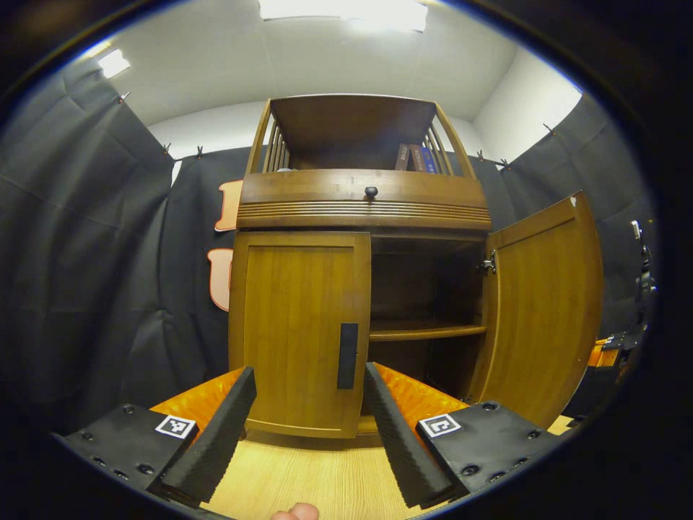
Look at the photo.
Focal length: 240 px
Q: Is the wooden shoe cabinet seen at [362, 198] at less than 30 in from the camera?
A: yes
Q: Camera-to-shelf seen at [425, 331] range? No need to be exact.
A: It's 18 in away.
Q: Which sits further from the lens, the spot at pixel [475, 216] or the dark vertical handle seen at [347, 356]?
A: The spot at pixel [475, 216] lies farther out.
